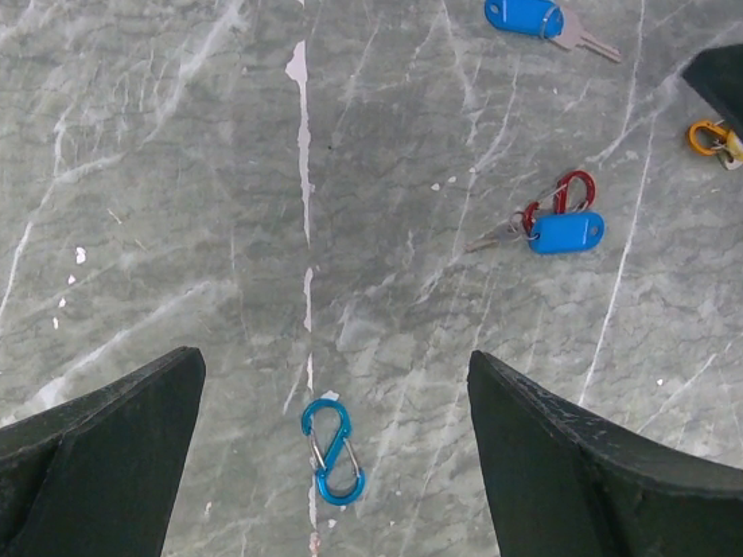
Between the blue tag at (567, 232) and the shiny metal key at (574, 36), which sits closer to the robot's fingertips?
blue tag
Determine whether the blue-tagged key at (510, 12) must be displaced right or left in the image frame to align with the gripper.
left
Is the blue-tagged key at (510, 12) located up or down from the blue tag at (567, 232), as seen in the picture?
up
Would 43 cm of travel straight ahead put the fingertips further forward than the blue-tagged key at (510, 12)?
yes
